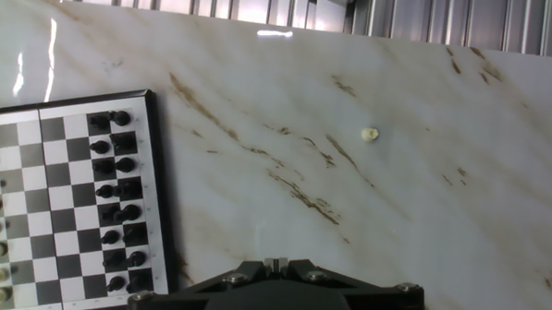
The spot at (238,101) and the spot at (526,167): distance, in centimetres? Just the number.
30.3

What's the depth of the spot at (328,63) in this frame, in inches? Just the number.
16.9

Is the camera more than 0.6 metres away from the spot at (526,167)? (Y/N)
N

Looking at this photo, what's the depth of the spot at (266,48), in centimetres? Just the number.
43.0

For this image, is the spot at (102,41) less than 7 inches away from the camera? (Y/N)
N

